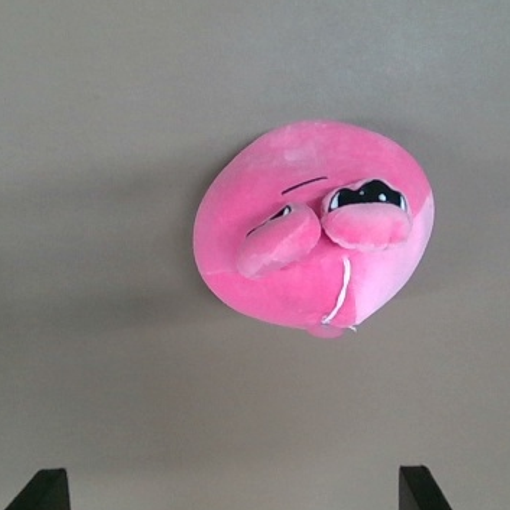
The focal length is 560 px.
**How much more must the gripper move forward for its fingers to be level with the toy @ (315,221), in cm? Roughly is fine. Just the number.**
19

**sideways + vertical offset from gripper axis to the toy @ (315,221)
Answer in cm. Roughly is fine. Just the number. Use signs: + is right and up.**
[+4, +7]

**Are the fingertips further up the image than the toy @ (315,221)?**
no

